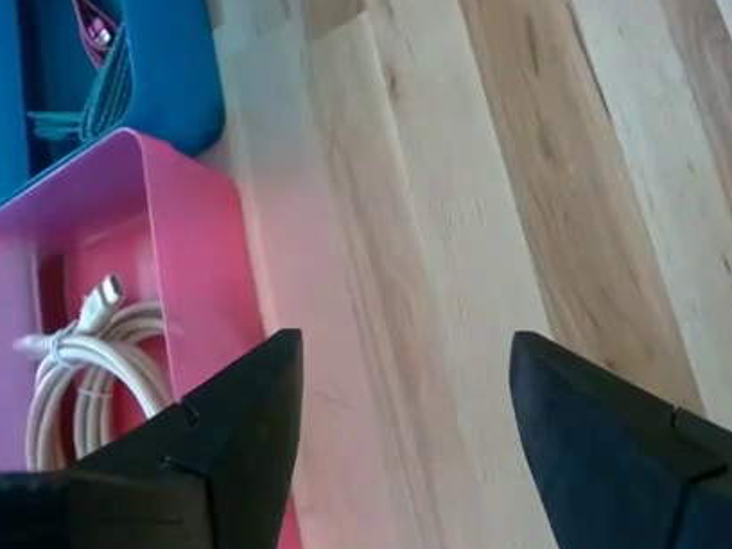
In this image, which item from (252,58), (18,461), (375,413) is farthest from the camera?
(18,461)

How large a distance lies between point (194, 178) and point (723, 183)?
0.758ft

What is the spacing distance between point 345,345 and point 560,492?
0.20m

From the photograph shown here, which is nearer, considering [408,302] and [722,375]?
[722,375]

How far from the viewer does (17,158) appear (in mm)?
398

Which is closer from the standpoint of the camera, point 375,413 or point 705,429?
point 705,429

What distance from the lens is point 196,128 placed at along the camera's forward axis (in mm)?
315

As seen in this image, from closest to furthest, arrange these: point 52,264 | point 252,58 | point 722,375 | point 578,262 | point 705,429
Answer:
point 705,429 < point 722,375 < point 578,262 < point 252,58 < point 52,264

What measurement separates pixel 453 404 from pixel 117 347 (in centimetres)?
17.7

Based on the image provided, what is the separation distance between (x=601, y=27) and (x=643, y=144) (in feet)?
0.17

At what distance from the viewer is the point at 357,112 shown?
0.930ft

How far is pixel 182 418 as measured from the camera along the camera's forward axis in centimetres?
7.0

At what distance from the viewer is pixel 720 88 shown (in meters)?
0.20

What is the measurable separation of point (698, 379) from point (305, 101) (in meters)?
0.22

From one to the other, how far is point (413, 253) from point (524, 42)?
10.1 centimetres

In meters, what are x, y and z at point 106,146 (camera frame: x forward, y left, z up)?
(0.281, 0.127, 0.063)

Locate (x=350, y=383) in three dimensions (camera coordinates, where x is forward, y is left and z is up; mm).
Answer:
(275, 7, -51)

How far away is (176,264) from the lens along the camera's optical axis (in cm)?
26.3

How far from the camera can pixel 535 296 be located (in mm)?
232

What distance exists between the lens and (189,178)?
289 millimetres

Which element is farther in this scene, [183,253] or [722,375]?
[183,253]

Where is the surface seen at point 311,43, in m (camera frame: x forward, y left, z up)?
(0.302, 0.029, 0.121)

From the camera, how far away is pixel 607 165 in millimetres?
220
